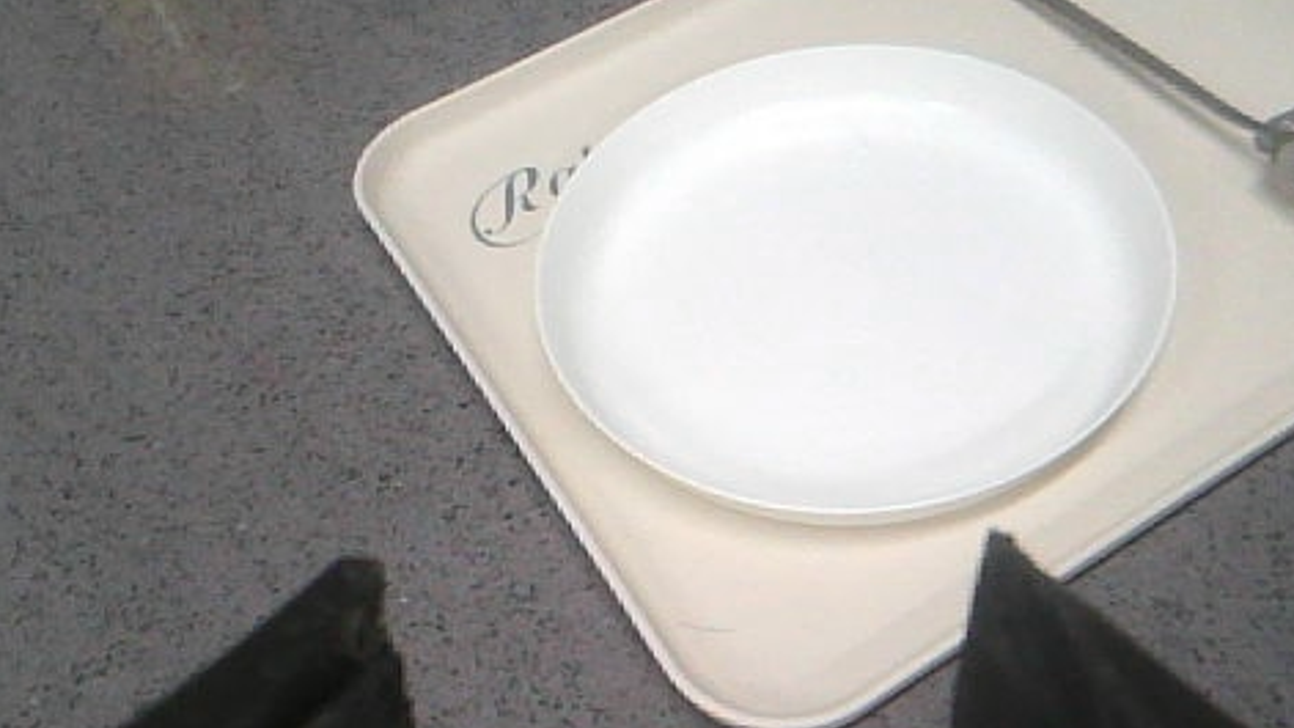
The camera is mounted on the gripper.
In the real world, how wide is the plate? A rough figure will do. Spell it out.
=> Seven inches.
